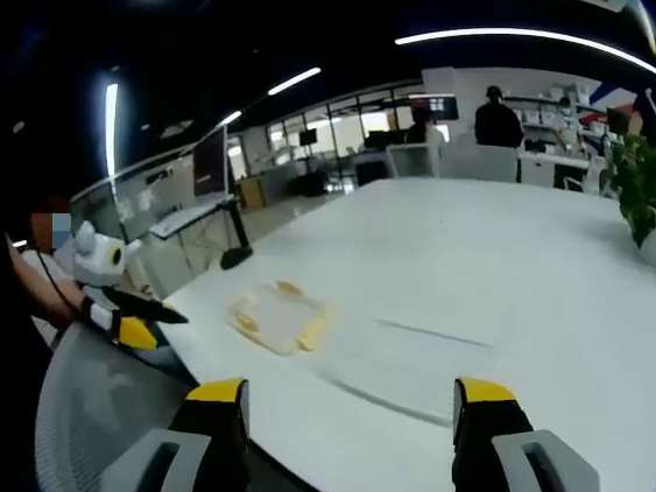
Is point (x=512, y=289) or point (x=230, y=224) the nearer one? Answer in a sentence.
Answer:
Point (x=512, y=289) is nearer the lens.
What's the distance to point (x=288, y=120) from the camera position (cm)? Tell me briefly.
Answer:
Depth: 543.9 centimetres.
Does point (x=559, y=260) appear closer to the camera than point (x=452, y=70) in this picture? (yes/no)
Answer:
Yes.
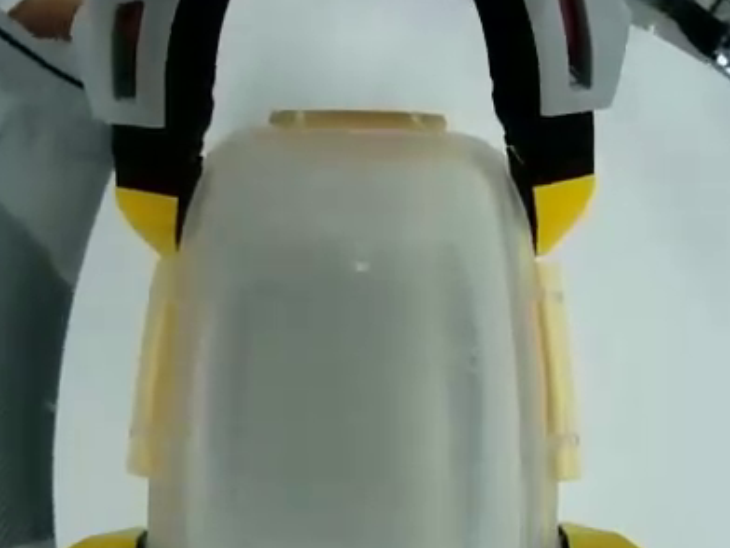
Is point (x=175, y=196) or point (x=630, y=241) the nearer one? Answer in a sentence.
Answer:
Point (x=175, y=196) is nearer the lens.
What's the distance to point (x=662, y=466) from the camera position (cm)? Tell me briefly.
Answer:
Depth: 14.8 centimetres.
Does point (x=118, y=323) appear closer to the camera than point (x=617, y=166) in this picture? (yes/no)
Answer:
Yes.
